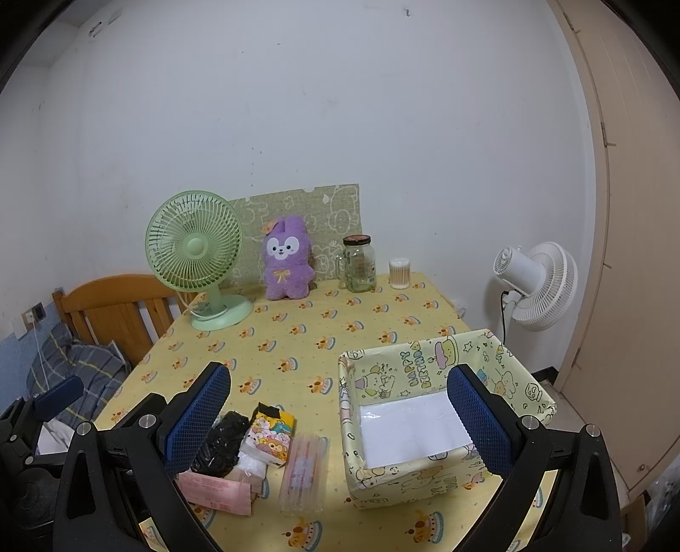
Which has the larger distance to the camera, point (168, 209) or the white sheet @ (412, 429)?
The more distant is point (168, 209).
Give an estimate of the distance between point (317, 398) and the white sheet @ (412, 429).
Close to 144 millimetres.
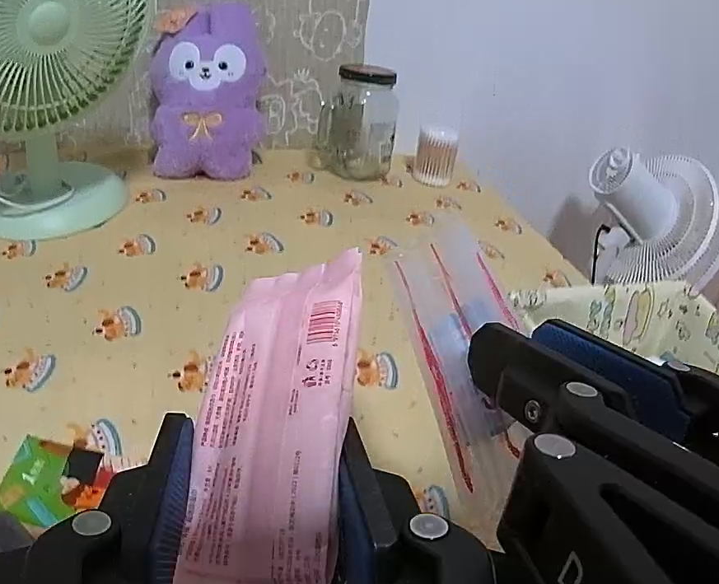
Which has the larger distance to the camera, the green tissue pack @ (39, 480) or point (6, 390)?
The more distant is point (6, 390).
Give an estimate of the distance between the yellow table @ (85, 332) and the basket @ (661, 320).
Close to 420 millimetres.
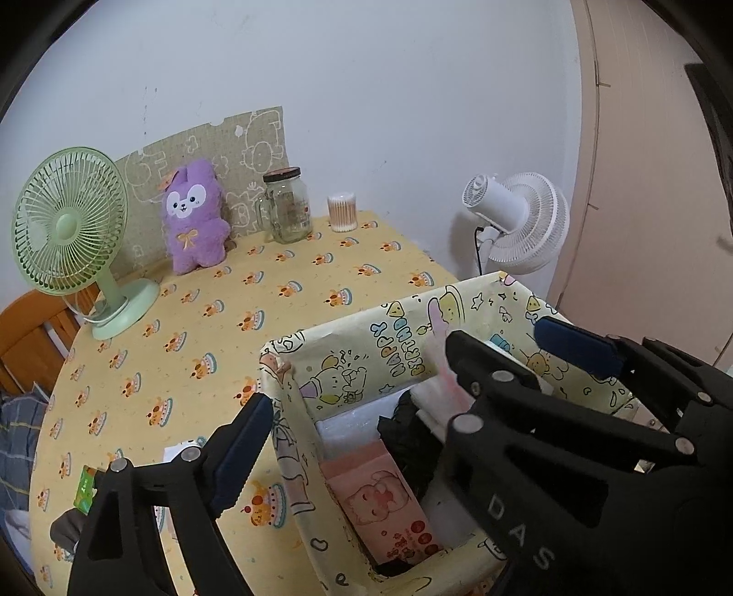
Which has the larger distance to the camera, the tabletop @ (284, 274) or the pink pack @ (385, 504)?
The more distant is the tabletop.
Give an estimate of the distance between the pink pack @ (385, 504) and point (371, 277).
Close to 309 millimetres.
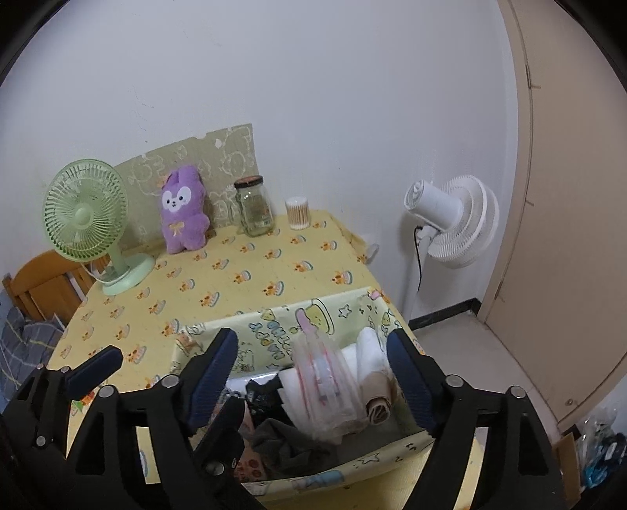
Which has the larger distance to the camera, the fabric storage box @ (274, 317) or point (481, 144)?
The more distant is point (481, 144).
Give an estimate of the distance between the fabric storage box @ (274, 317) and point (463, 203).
Close to 618 millimetres.
